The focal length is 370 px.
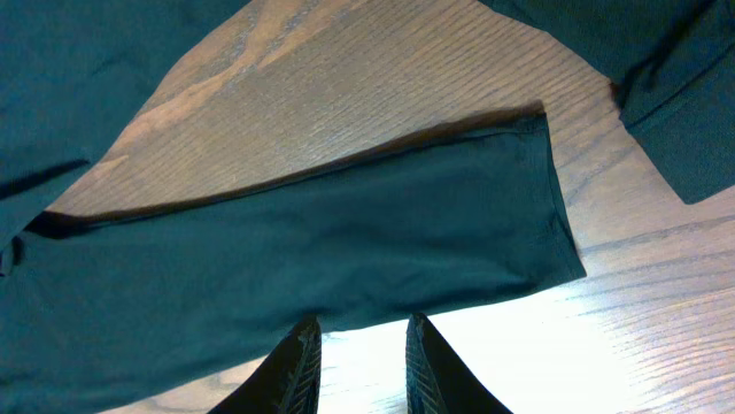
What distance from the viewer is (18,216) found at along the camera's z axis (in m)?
0.346

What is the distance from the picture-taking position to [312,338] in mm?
81

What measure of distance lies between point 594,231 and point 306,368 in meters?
0.247

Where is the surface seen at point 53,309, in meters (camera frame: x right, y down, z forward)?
(-0.324, 0.109, 0.385)

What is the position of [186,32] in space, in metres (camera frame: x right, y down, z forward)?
(-0.126, -0.122, 0.262)

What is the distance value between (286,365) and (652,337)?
31.1 centimetres

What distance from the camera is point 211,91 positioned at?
0.273 m

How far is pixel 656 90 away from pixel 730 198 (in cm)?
10.0

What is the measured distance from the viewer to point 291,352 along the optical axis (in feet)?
0.233

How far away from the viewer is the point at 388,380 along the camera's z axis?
1.081ft

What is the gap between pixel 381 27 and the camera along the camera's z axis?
0.777 feet

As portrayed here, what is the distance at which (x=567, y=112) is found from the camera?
233 millimetres

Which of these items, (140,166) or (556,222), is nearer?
(556,222)

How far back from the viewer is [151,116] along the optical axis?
0.289 metres

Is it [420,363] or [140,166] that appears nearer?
[420,363]

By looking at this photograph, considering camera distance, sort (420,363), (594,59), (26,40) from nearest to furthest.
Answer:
(420,363), (594,59), (26,40)

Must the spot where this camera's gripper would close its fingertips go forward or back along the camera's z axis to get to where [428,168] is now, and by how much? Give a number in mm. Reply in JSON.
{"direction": "forward", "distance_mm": 165}

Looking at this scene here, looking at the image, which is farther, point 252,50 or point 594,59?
point 252,50

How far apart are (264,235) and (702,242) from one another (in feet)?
1.015

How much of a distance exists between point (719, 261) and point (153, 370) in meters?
0.495

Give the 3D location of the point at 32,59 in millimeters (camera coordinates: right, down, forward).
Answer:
(-261, -115, 291)

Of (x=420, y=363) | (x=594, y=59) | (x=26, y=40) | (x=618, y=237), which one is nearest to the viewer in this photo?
(x=420, y=363)

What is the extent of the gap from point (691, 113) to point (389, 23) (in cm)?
17.5

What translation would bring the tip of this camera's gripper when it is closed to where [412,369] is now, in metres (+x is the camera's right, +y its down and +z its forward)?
(0.011, 0.002, -0.012)

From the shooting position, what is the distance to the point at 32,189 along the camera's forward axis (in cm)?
33.2

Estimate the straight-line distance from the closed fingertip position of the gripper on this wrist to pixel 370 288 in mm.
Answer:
208

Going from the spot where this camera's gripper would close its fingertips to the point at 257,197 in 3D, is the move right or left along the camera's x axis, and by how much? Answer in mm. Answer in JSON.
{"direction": "left", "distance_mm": 83}
